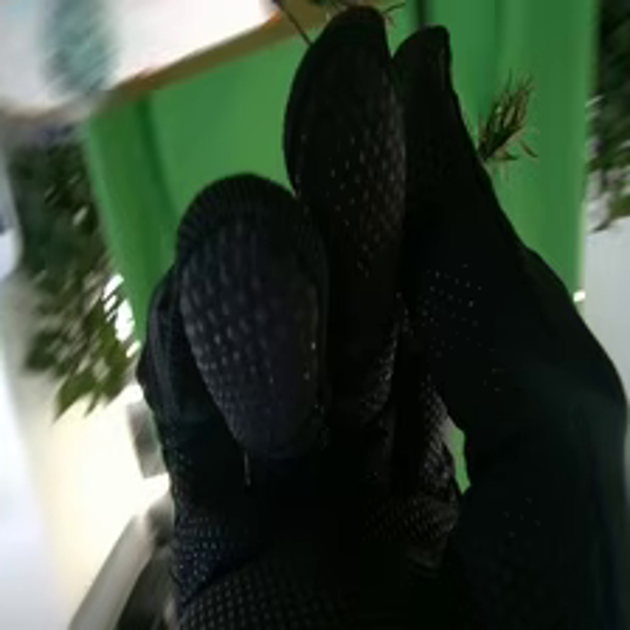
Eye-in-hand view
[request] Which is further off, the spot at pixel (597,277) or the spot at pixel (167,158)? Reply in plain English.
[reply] Between the spot at pixel (167,158) and the spot at pixel (597,277), the one that lies farther from the camera is the spot at pixel (597,277).
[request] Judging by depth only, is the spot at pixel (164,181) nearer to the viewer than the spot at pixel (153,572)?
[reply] Yes.
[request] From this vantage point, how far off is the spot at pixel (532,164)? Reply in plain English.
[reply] Seen from the camera, the spot at pixel (532,164) lies at a depth of 1.22 m.
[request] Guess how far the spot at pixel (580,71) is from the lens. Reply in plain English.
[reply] The camera sees the spot at pixel (580,71) at a depth of 1.14 m.
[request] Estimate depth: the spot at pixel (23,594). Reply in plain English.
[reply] The distance between the lens and the spot at pixel (23,594) is 2.34 m.
